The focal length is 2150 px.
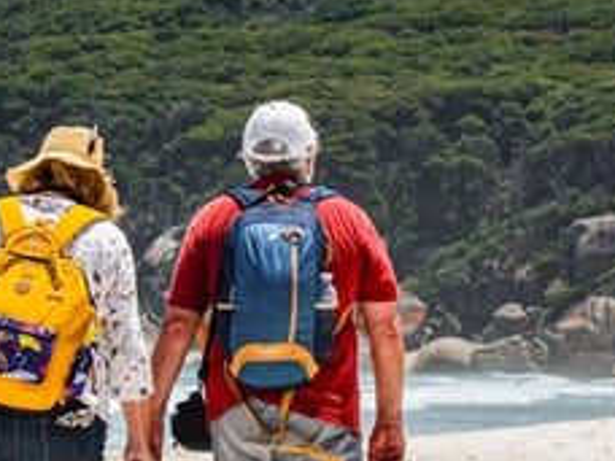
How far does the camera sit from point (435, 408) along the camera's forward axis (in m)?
36.3

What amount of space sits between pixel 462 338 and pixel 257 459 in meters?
67.1

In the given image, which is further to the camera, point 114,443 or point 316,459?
point 114,443

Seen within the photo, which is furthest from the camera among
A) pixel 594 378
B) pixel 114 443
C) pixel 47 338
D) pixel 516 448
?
pixel 594 378

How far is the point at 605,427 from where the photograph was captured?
20.4 m

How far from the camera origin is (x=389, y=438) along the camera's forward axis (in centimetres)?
557

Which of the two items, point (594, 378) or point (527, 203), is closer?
point (594, 378)

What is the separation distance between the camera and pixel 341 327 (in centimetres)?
543

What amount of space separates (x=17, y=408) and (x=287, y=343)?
68 centimetres

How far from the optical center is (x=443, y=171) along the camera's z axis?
80.1 m

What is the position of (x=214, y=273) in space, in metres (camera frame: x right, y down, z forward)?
(-0.23, 0.11, 5.42)

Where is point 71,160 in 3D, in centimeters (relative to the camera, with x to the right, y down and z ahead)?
(-59, -18, 537)

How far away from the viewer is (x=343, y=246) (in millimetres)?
5406

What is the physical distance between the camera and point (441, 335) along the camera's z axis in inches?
2842

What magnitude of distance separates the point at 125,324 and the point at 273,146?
2.06 ft

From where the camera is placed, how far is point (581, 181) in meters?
77.8

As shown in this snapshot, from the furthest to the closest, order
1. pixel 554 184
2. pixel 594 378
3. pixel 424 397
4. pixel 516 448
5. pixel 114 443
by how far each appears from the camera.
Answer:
pixel 554 184 → pixel 594 378 → pixel 424 397 → pixel 114 443 → pixel 516 448

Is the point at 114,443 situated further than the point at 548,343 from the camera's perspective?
No

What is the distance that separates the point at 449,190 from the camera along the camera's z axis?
8010cm

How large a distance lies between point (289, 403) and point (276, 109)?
78 cm

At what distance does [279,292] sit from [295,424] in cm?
34

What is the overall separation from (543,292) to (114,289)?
219 feet

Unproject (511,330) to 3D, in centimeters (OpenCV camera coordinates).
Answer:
(652, 321, 6974)
